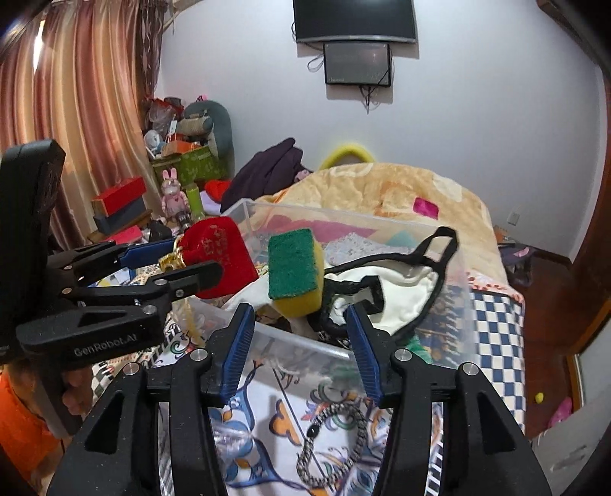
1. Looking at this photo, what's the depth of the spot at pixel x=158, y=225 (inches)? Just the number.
28
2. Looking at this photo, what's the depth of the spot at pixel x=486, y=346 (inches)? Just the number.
7
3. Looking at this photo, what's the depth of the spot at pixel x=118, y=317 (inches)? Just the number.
3
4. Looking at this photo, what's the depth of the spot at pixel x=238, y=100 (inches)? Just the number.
57
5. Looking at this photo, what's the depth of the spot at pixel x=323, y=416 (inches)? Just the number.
6
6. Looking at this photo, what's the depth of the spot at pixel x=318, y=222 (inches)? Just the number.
10
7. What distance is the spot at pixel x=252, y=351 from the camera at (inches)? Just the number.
7
